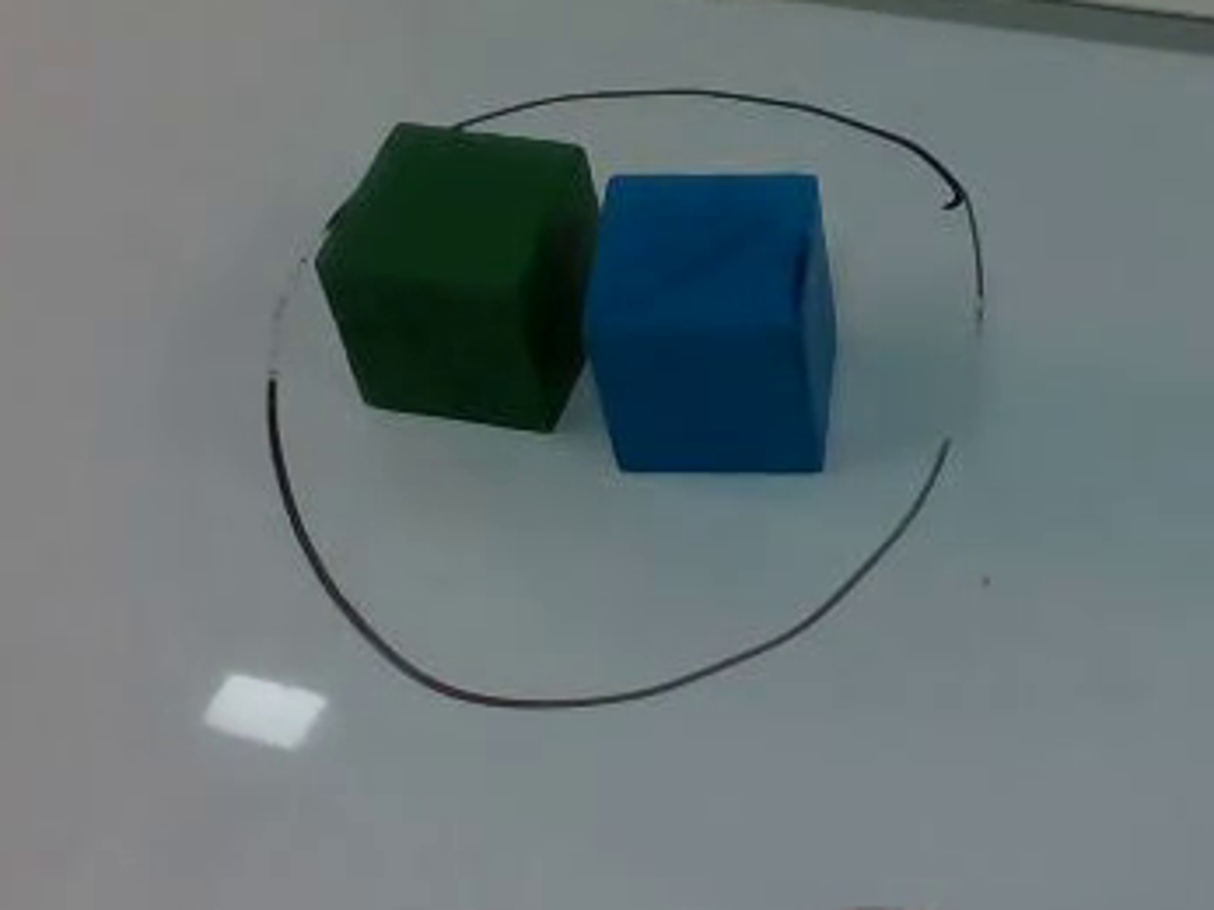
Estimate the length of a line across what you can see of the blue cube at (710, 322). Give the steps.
Actual size ≈ 6.8 cm
Edges: (710, 176), (710, 474)
Size in pixels = 474 − 176 = 298 px
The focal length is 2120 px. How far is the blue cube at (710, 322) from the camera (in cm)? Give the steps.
Depth = focal length × actual size ÷ size in pixels = 2120 × 6.8 ÷ 298 = 48.4 cm
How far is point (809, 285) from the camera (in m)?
0.47
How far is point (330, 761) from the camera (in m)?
0.45
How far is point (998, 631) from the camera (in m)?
0.46
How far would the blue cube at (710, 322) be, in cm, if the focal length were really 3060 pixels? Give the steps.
Depth = focal length × actual size ÷ size in pixels = 3060 × 6.8 ÷ 298 = 69.8 cm
